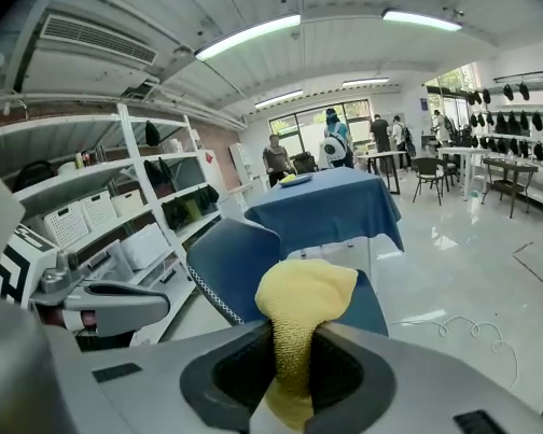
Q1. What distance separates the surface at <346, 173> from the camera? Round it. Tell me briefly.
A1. The depth is 89 cm.

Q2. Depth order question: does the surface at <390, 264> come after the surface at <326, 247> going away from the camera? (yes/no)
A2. No.

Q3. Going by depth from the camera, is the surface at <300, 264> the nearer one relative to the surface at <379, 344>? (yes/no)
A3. No.

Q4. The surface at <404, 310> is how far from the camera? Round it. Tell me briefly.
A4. Depth: 69 cm.

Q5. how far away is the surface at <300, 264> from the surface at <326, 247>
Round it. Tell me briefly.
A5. The distance is about 169 cm.

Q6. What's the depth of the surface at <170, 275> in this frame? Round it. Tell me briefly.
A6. Estimated at 130 cm.

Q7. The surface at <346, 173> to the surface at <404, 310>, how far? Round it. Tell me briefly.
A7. Somewhere around 92 cm.

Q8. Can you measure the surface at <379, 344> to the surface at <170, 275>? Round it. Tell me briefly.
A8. I'd say 164 cm.

